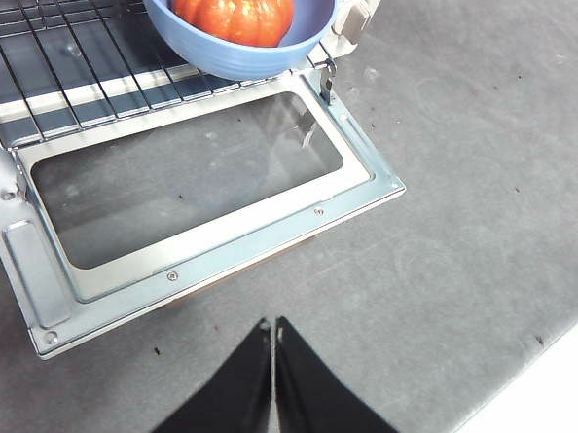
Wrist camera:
Compute the distance along the gripper's forward axis from the finger tips to the pumpkin at (234, 12). (Unit: centimetres) Digits only. 21.7
What's the sideways correction so the jaws line up with the bowl at (247, 54), in centimetres? Digits only. Use signs: + is right. -1.7
From the wrist camera, does the pumpkin at (234, 12) show up left or right of the gripper? left
remaining end effector advance to the bowl at (247, 54), in centimetres? Digits only. 19.0
